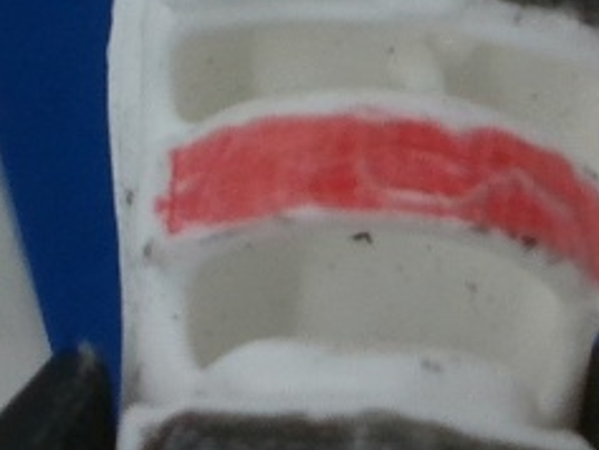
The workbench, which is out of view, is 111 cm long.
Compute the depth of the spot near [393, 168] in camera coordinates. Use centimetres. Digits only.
9.4
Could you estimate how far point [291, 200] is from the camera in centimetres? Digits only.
9.3
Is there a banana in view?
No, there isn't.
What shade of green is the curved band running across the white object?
The curved band isn't green; it is red.
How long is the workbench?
The workbench is 111 cm long.
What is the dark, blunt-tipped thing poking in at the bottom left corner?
It appears to be one of the gripper's fingers.
